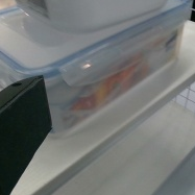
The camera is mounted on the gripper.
Between pixel [85, 73] and pixel [154, 48], the greater distance from the camera belongs to pixel [154, 48].
Pixel [23, 49] is at a depth of 17 centimetres.
Looking through the camera, pixel [91, 110] is about 19 centimetres away.
The depth at pixel [166, 149] is 38 centimetres.
